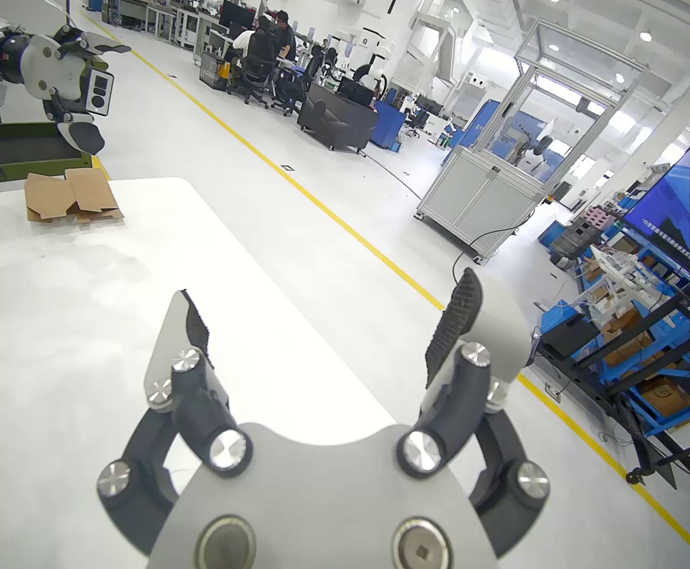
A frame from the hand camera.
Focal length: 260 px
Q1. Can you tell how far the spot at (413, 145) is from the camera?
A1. Approximately 20.1 feet

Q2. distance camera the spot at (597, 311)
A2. Approximately 6.6 feet

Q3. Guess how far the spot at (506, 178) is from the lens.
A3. Approximately 7.8 feet

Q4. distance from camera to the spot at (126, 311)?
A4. Approximately 1.3 feet

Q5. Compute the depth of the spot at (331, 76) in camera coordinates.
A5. Approximately 12.6 feet

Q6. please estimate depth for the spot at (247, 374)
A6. Approximately 1.3 feet

